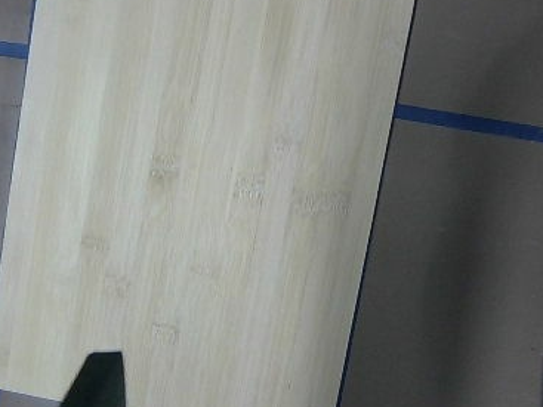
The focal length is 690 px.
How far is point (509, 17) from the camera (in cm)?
44.6
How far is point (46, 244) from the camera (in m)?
0.470
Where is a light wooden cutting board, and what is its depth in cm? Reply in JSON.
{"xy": [209, 91], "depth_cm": 45.4}
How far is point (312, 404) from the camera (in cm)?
47.3
